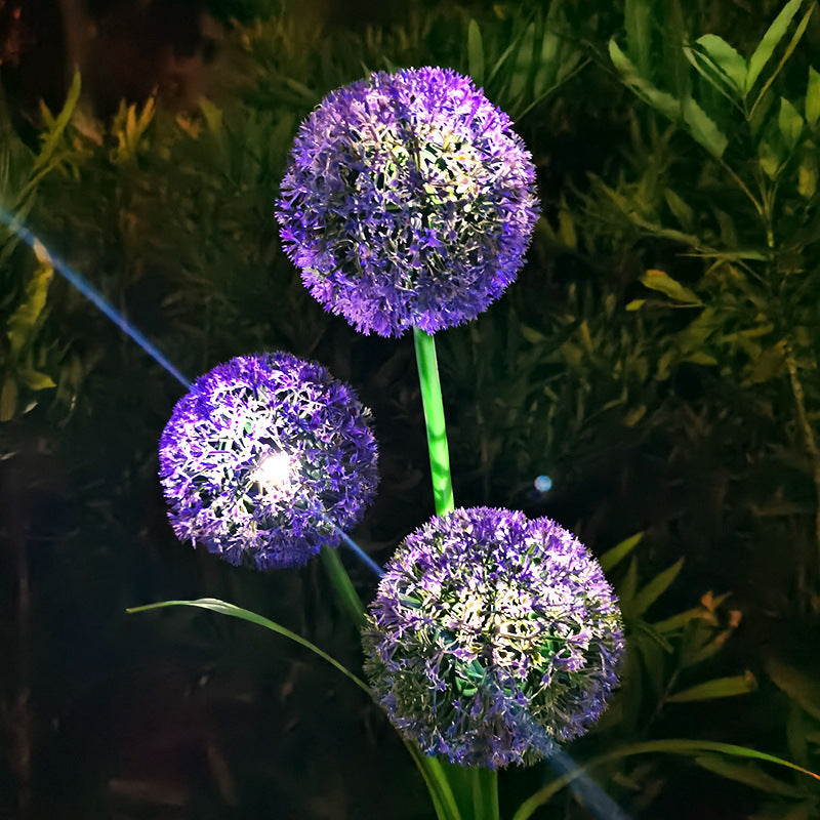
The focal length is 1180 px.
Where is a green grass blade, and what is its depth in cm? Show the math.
Location: (259, 622)
Opposite edges: (130, 608), (368, 686)
Apparent size = sqrt((368 - 130)^2 + (686 - 608)^2) = 250 px
True size ≈ 19.2 cm
Distance = focal length * true size / apparent size = 1180 * 19.2 / 250 = 90.6 cm
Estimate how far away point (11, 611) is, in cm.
103.3
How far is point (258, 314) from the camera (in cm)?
100.4
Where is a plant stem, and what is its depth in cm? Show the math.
Location: (434, 422)
Opposite edges: (421, 330), (446, 513)
Apparent size = sqrt((446 - 421)^2 + (513 - 330)^2) = 185 px
True size ≈ 13.6 cm
Distance = focal length * true size / apparent size = 1180 * 13.6 / 185 = 86.7 cm
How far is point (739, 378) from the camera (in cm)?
95.3
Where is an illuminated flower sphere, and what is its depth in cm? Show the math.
Location: (408, 201)
Opposite edges: (381, 334), (435, 68)
Apparent size = sqrt((435 - 381)^2 + (334 - 68)^2) = 271 px
True size ≈ 18.2 cm
Distance = focal length * true size / apparent size = 1180 * 18.2 / 271 = 79.2 cm
